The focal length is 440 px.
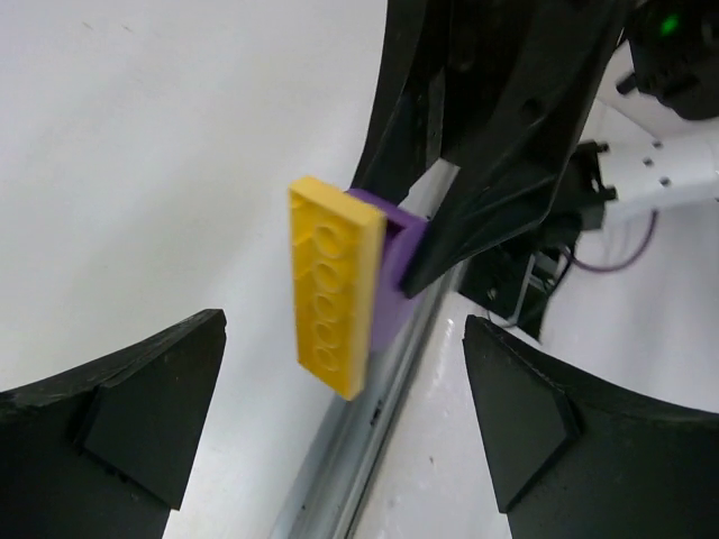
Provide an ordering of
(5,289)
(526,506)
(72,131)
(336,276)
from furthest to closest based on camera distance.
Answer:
1. (72,131)
2. (5,289)
3. (336,276)
4. (526,506)

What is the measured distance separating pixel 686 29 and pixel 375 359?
1.120ft

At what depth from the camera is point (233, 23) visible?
1.654 feet

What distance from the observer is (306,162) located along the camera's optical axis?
48.0 cm

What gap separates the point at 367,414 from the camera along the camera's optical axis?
0.426 meters

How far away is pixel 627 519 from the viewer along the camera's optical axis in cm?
6.3

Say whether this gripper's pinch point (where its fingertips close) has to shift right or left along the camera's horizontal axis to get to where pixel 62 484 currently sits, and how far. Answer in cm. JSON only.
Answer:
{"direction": "left", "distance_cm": 4.2}

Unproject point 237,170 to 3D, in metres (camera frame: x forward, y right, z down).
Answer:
(0.453, -0.125, -0.106)

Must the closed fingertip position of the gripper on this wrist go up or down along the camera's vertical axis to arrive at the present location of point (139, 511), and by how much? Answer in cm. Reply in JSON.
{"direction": "down", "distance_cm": 3.5}

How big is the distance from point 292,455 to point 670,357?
1.608 ft

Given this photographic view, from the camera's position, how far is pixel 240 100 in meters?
0.478

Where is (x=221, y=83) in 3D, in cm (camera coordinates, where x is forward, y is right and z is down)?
(47.7, -15.0, -20.7)

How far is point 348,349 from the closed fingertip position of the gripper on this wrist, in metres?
0.011

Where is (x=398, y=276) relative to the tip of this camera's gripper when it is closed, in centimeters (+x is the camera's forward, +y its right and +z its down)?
(2.5, 2.1, -1.5)

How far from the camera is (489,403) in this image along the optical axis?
0.390 ft

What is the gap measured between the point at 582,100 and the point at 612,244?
0.515 metres

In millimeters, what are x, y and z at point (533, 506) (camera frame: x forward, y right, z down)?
(89, 35, 48)

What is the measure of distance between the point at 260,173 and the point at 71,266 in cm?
19.4

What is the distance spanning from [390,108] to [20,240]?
1.202ft

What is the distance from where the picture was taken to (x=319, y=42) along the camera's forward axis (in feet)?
1.752

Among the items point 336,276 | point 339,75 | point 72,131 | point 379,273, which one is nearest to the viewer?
point 336,276

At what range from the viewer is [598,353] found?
1.727 feet

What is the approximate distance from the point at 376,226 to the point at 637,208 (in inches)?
14.22

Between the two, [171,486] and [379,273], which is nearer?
[171,486]

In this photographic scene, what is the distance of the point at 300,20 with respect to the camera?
1.754 ft

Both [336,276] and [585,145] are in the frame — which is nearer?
[336,276]

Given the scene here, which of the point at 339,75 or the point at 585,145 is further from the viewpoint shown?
the point at 339,75
